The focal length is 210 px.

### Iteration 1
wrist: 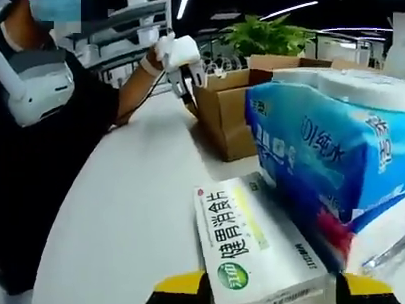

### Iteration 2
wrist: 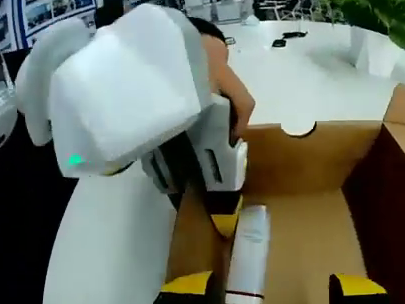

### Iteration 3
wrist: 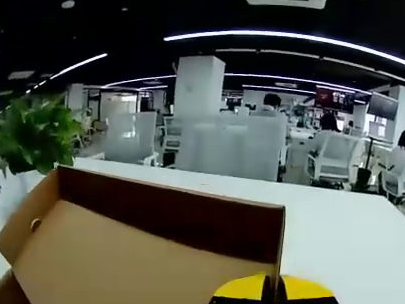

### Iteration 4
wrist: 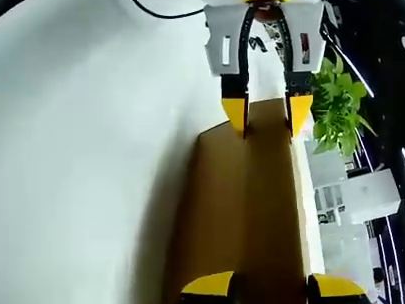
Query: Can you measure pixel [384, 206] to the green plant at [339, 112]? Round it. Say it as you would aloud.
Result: Four hundred eighty centimetres.
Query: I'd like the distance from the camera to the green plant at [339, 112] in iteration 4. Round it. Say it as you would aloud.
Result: Fifty-seven centimetres.
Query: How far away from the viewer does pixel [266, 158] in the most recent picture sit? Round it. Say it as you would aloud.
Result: Seventeen centimetres.
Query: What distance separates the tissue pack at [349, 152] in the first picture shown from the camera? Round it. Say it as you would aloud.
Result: Six centimetres.
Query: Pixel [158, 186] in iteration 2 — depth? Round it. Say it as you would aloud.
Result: Seventeen centimetres.
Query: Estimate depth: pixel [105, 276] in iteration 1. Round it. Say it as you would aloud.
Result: Fifteen centimetres.
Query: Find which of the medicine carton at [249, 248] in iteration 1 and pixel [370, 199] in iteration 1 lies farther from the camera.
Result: The medicine carton at [249, 248] in iteration 1.
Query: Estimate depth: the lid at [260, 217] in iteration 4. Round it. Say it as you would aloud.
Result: Thirteen centimetres.
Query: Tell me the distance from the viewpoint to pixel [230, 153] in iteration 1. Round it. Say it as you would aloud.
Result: Twenty-seven centimetres.
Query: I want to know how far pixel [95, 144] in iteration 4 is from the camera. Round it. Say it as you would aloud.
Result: Sixteen centimetres.
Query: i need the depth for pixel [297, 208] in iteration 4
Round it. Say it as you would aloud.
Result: Twelve centimetres.
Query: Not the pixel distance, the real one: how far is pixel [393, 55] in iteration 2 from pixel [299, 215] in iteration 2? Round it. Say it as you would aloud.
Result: Fifty-one centimetres.
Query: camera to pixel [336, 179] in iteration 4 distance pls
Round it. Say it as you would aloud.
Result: One hundred fifty-four centimetres.
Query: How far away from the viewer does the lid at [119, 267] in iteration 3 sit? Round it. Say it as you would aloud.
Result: Seventeen centimetres.
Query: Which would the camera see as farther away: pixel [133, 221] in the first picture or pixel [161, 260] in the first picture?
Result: Pixel [133, 221] in the first picture.
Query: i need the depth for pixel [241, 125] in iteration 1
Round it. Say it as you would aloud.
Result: Twenty-six centimetres.
